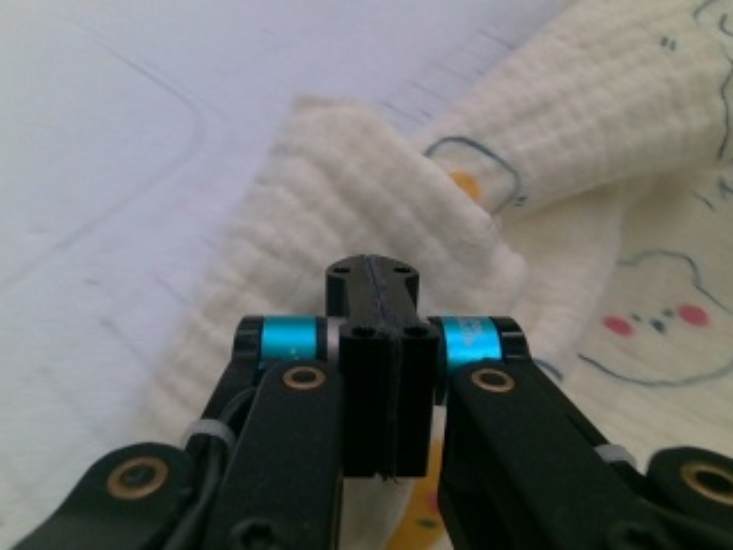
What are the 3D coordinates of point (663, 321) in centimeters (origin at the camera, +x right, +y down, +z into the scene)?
(9.0, 1.4, 16.1)

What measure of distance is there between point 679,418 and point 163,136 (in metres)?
0.188

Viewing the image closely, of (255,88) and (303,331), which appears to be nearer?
(303,331)

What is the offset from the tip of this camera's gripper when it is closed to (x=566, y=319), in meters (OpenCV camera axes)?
(0.054, 0.004, 0.024)

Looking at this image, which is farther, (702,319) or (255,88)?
(255,88)

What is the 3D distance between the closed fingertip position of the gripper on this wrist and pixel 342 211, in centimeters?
2.2

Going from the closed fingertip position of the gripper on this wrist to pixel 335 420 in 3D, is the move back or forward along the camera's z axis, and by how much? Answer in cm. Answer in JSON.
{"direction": "back", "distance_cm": 5.2}

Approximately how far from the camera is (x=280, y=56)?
21.7 centimetres

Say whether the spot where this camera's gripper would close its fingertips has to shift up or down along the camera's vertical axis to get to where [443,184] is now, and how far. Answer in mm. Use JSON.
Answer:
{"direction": "up", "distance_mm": 27}

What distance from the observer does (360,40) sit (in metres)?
0.232

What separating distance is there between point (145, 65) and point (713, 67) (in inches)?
7.70

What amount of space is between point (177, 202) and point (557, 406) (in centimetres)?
13.7

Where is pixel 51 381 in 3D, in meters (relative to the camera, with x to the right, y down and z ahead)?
(-0.083, 0.028, 0.123)

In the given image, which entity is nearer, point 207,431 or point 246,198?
point 207,431

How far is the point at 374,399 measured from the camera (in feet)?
0.258

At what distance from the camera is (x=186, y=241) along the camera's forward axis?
0.506 feet

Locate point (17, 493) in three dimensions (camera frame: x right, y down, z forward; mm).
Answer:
(-81, 51, 108)

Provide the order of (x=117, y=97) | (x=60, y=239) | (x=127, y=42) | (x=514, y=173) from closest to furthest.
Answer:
(x=514, y=173), (x=60, y=239), (x=117, y=97), (x=127, y=42)

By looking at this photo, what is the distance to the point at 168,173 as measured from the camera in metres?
0.170

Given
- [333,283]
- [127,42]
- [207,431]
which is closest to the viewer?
[207,431]

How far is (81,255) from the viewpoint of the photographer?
14.6 centimetres

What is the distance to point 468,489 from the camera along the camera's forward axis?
0.233 ft

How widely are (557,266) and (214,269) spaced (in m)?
0.099

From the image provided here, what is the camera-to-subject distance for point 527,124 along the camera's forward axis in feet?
0.385

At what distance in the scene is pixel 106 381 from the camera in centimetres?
12.5

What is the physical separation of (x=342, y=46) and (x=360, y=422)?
196 mm
